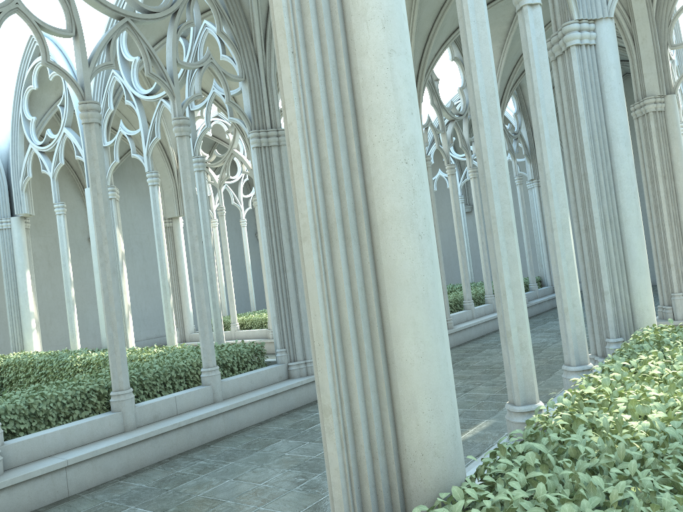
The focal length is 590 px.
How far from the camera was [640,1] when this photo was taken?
9701 mm

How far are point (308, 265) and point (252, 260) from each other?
24.1 m

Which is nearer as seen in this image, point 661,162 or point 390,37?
point 390,37

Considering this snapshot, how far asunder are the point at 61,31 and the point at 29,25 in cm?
34

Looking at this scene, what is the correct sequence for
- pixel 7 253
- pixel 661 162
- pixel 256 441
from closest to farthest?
pixel 256 441 → pixel 661 162 → pixel 7 253

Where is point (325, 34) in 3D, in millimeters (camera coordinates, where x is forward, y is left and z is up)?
(2350, 62, 881)

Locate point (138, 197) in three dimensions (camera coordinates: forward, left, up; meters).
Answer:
(21.82, 7.49, 2.15)

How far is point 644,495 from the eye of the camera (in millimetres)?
2121

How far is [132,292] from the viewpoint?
21.2 metres

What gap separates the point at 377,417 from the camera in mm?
2321

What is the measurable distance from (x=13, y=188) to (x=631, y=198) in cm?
1295

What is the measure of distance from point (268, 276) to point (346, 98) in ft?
21.9

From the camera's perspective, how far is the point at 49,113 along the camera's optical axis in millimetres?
14085

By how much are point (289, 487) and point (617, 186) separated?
437 cm

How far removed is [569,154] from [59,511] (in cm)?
613

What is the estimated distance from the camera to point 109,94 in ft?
37.3

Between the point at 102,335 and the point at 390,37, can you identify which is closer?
the point at 390,37

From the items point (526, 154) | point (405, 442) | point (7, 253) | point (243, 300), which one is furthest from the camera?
point (243, 300)

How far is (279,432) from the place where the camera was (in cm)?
707

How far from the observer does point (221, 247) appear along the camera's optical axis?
24756mm

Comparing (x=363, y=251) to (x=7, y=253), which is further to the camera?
(x=7, y=253)

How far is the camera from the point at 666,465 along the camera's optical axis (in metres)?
2.23

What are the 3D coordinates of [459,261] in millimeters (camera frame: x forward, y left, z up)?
(14065, -2815, -119)
